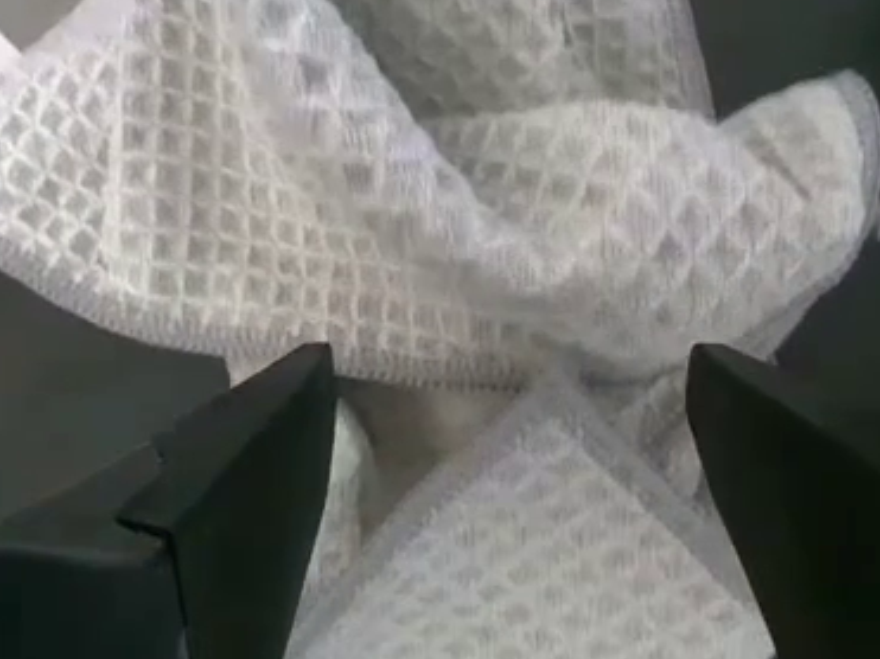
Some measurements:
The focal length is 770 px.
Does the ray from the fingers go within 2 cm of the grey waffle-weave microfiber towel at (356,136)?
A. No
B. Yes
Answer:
A. No
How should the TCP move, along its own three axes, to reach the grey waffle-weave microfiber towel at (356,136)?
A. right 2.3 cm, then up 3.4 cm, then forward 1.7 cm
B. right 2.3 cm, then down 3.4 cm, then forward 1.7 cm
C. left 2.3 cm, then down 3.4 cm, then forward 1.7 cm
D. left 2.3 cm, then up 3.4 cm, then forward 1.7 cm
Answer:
D. left 2.3 cm, then up 3.4 cm, then forward 1.7 cm
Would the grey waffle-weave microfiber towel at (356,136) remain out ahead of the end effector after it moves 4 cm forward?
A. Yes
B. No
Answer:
B. No
